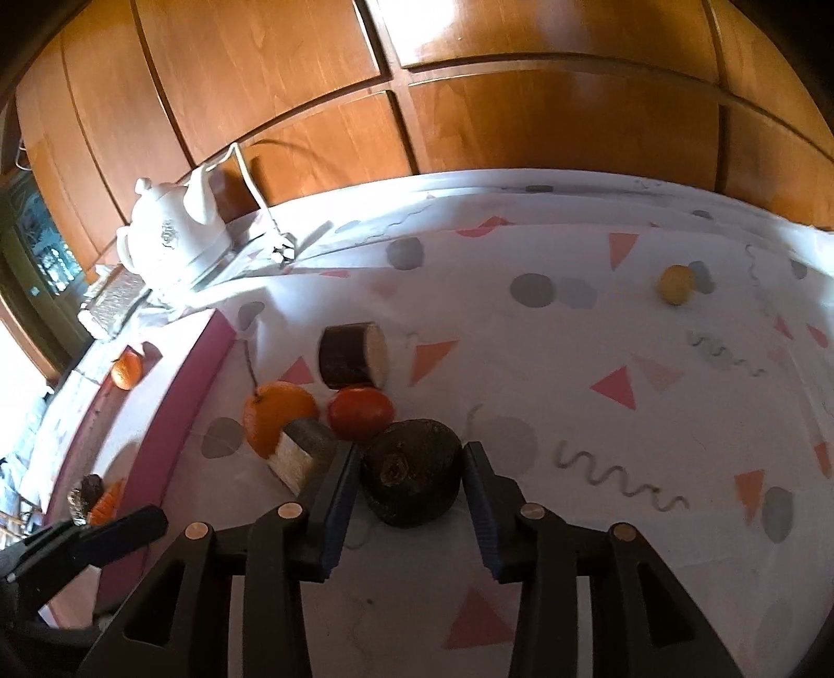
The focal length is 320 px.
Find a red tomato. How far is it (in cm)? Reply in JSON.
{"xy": [360, 413], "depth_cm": 13.8}
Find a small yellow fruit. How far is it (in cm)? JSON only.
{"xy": [676, 286], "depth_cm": 14.9}
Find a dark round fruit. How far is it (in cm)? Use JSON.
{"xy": [412, 464], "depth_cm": 10.8}
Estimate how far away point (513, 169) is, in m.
0.29
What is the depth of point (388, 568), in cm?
10.8
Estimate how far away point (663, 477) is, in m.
0.10
